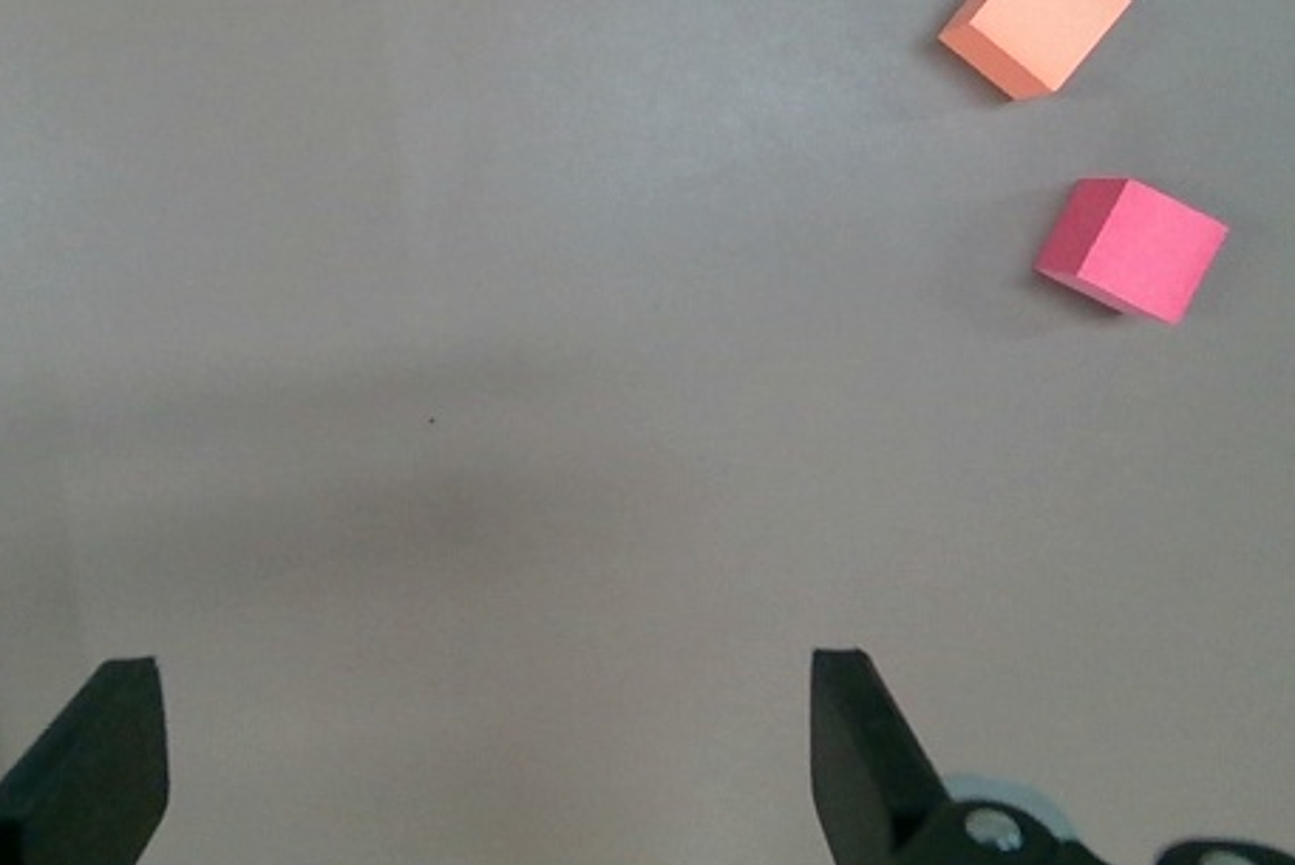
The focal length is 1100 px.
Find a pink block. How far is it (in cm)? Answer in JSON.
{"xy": [1132, 248], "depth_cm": 59.1}
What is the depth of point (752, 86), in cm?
64.8
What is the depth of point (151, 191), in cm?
66.3
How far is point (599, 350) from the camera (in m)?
0.662
